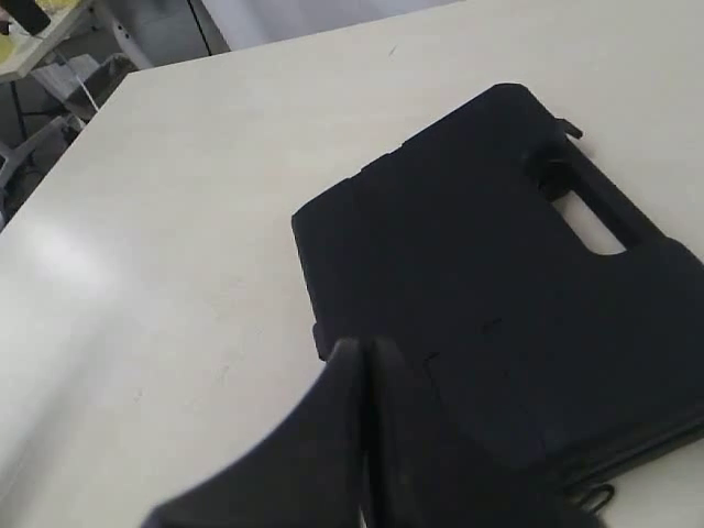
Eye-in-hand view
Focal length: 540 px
I'm trying to figure out if the spot at pixel (31, 87) or the spot at pixel (298, 144) is closer to the camera. Which?

spot at pixel (298, 144)

please estimate depth for the spot at pixel (600, 389)
[inches]

10.4

depth check: the spot at pixel (156, 446) vs the spot at pixel (499, 476), which is farther

spot at pixel (156, 446)

Which is the more faraway one, the spot at pixel (29, 233) or the spot at pixel (600, 362)?

spot at pixel (29, 233)

what is distance between the spot at pixel (29, 233) and the spot at pixel (156, 446)
[inches]

19.6

